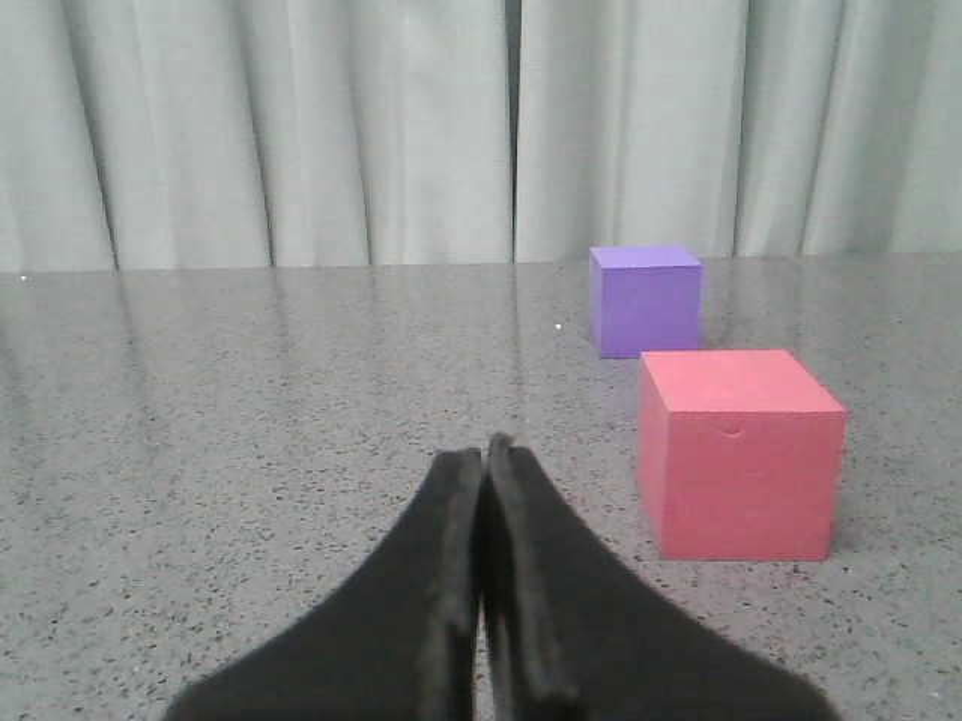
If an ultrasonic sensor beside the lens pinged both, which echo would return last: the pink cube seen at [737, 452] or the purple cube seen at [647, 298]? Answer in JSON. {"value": "the purple cube"}
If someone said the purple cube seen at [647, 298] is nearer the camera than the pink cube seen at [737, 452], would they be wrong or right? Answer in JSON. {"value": "wrong"}
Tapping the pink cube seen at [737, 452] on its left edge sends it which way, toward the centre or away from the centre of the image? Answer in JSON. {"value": "away from the centre"}
